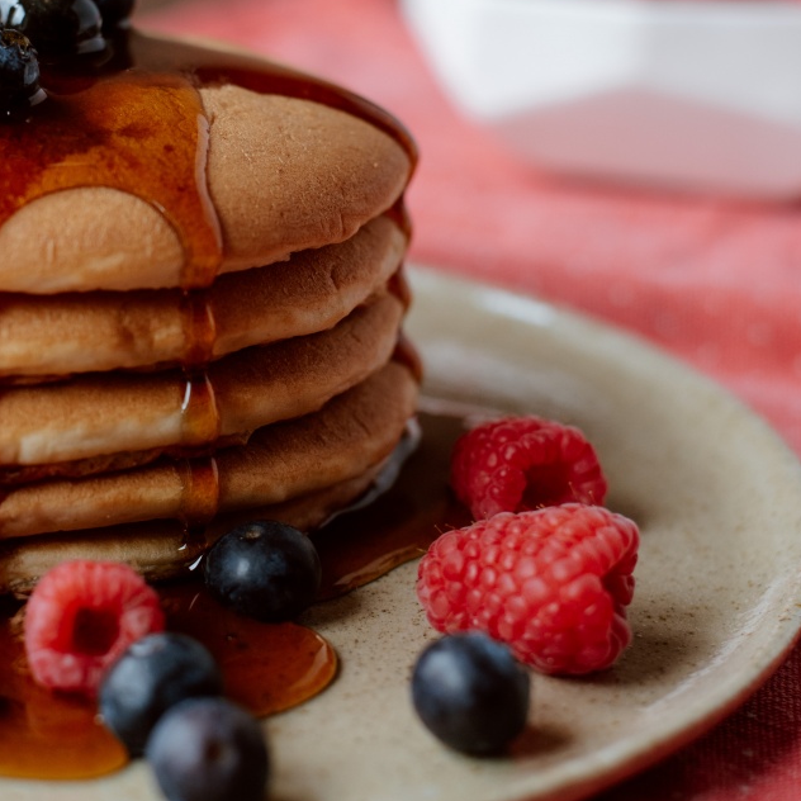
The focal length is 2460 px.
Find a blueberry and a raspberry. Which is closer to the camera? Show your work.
Blueberry: at (211, 761), depth ≈ 27.3 cm
Raspberry: at (536, 584), depth ≈ 31.0 cm
Compare the depths: 27.3 < 31.0
Closer to the camera: blueberry
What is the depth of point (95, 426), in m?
0.323
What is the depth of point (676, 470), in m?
0.376
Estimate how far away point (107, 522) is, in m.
0.328
